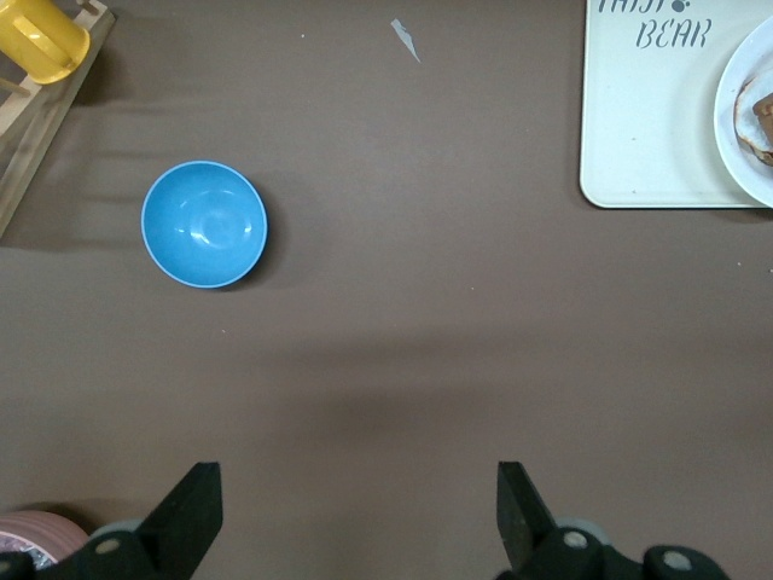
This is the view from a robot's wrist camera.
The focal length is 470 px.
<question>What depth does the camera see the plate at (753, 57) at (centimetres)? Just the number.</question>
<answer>50.9</answer>
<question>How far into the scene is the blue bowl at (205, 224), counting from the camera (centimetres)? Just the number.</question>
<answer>53.7</answer>
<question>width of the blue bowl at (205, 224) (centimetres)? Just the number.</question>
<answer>13.2</answer>
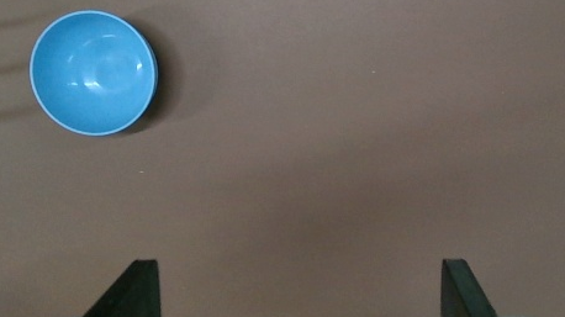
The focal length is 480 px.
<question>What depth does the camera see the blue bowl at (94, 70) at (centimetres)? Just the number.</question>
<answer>55.0</answer>
